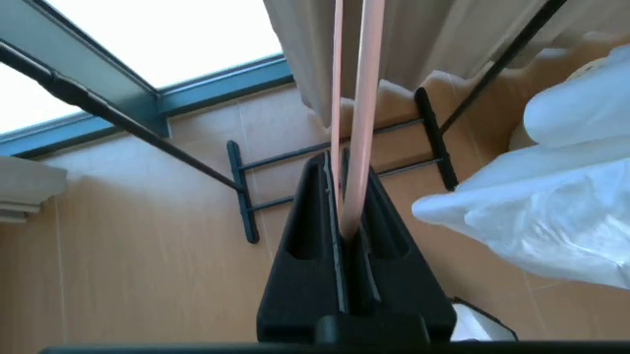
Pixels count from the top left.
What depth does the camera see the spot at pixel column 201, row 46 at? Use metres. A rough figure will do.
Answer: About 1.12 metres
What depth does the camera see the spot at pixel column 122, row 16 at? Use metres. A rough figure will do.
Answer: About 0.93 metres
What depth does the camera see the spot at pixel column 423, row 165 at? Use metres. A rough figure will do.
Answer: About 1.19 metres
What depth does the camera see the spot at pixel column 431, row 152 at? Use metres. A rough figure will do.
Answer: About 1.21 metres
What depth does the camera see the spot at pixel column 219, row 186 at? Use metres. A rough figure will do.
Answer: About 1.28 metres
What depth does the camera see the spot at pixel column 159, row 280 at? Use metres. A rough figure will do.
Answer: About 1.22 metres
